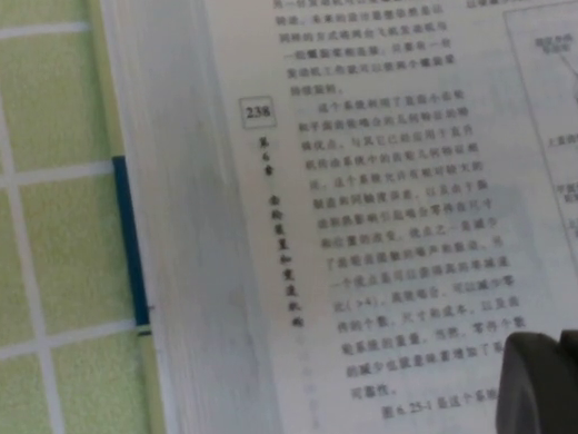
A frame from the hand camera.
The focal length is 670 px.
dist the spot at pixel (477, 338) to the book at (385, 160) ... 5.5 cm
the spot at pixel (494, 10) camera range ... 20.9 cm
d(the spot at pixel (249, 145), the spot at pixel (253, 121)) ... 0.7 cm
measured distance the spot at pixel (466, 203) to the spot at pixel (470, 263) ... 1.7 cm
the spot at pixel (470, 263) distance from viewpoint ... 18.4 cm
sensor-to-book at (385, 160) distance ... 19.0 cm
